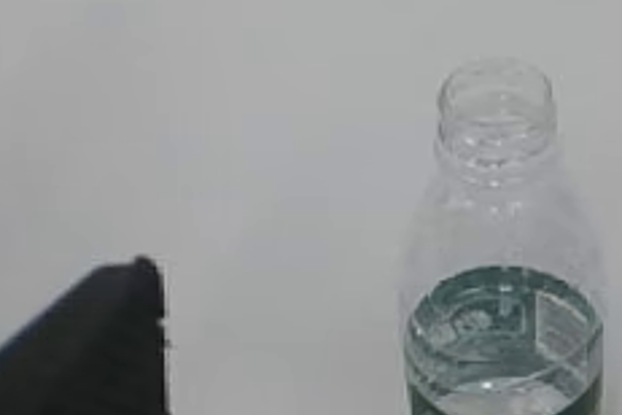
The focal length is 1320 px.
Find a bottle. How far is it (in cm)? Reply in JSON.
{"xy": [504, 268], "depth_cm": 34.7}
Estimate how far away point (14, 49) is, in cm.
62.0
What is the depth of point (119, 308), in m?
0.106
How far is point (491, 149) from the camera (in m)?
0.324
